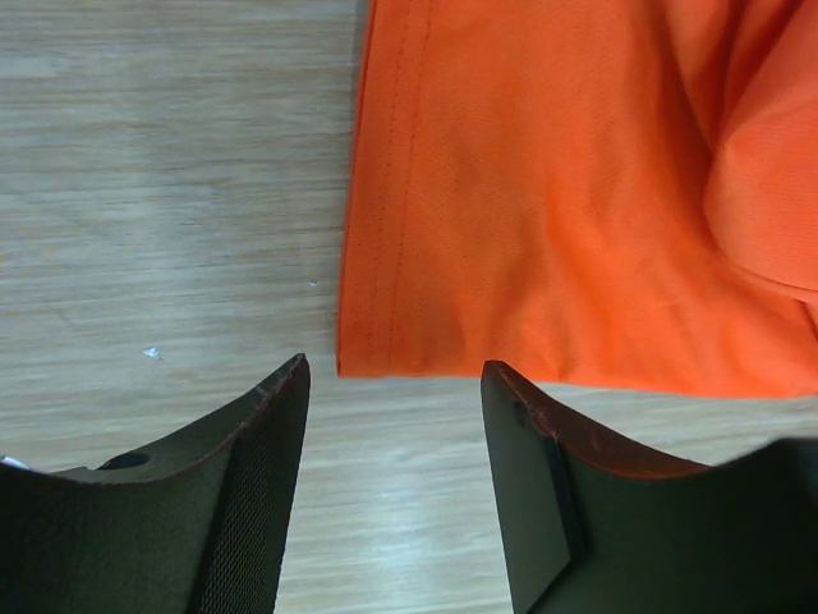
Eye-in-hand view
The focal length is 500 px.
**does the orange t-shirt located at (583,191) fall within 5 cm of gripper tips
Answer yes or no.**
no

